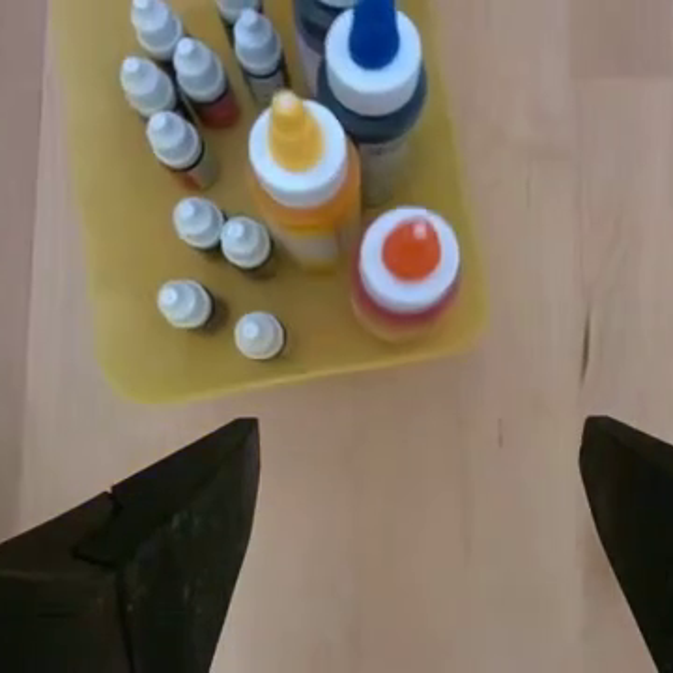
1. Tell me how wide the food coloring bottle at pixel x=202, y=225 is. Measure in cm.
Best guess: 1.7 centimeters.
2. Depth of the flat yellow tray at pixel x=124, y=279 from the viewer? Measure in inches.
Looks like 10.2 inches.
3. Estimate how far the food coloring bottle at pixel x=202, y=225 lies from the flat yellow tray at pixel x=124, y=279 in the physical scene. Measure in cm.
My estimate is 6.0 centimeters.
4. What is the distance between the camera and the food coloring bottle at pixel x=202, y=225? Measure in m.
Estimated at 0.222 meters.
